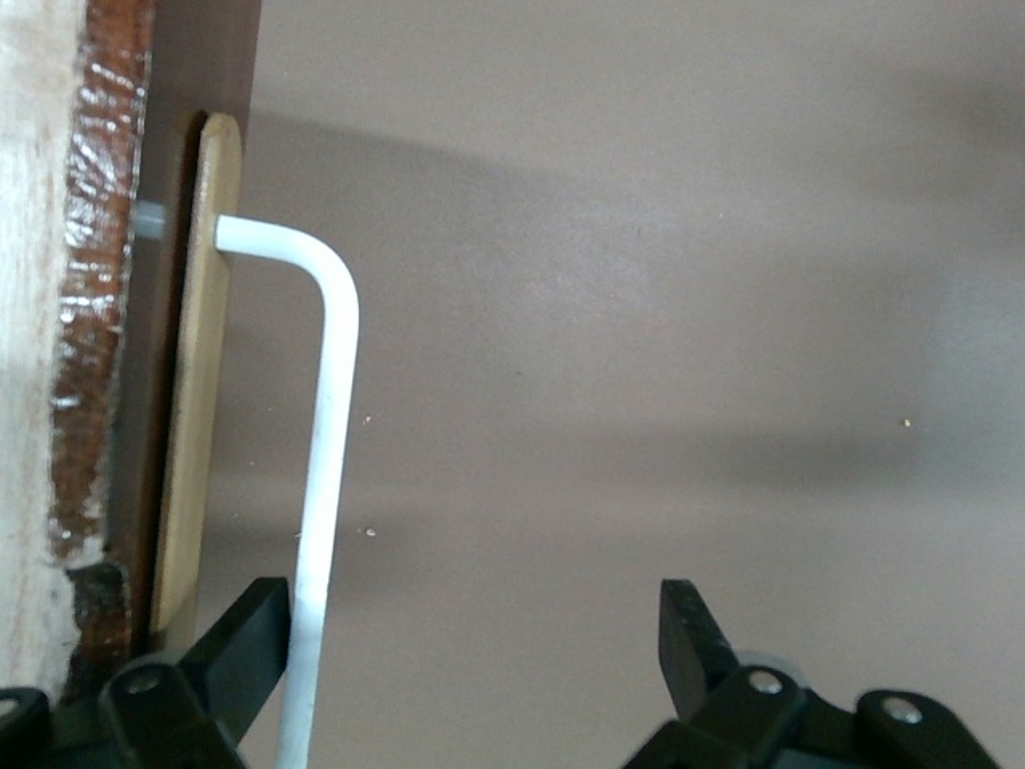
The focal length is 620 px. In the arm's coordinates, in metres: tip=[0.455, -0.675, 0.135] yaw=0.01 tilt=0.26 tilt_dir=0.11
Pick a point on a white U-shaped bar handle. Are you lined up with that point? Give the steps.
White U-shaped bar handle: at (241, 236)
Spot straight below the gripper: (422, 502)
Offset right in the image ≈ -0.051 m
Offset up in the image ≈ 0.097 m
Image right, in the arm's axes = (cos(yaw), sin(yaw)) = (cos(0.01), sin(0.01)) = (1.000, 0.010)
Image up, in the arm's axes = (-sin(yaw), cos(yaw)) = (-0.010, 1.000)
Move = offset right × image right + offset up × image up = -0.051 × (1.000, 0.010) + 0.097 × (-0.010, 1.000) = (-0.052, 0.096) m
New position = tip + move = (0.455, -0.675) + (-0.052, 0.096) = (0.403, -0.579) m
Length of the move = √((-0.052)² + 0.096²) = 0.109 m
Lined up (within 0.02 m)? 0.109 ≥ 0.02, so no
